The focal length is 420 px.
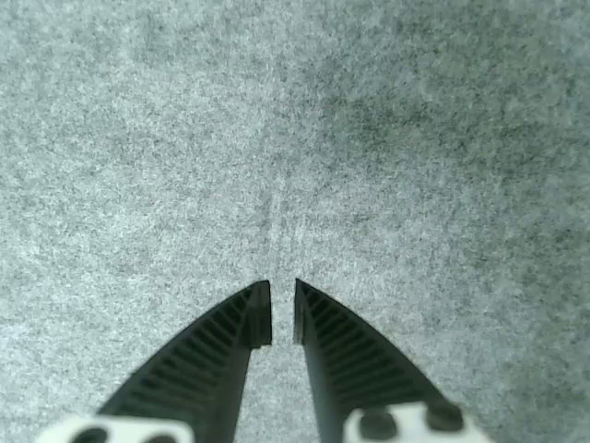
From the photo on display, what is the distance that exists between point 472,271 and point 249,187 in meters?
0.111

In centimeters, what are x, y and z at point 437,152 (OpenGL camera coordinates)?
(6.2, 3.0, -17.9)

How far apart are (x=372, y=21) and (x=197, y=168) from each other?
0.306 feet

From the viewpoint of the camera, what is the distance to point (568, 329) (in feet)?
0.667

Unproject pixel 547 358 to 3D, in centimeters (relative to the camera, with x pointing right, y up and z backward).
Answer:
(12.7, -6.8, -20.8)

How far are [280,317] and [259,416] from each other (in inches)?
2.37

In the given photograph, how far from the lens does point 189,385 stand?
88mm

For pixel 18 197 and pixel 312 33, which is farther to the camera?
pixel 18 197

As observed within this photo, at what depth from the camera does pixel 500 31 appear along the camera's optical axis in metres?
0.165

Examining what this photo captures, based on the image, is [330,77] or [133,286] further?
[133,286]

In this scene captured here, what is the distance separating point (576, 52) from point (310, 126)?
111 millimetres

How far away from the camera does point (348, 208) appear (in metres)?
0.186

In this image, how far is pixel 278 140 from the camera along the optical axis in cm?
17.8

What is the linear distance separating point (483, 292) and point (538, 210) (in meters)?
0.044

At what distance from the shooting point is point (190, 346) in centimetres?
10.0

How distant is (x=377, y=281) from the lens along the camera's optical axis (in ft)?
0.644

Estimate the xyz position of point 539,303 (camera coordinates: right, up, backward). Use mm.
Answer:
(118, -38, -199)

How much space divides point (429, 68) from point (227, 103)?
84 millimetres

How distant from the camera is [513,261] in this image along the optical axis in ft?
0.634

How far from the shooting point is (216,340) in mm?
103

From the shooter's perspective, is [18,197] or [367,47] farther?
[18,197]
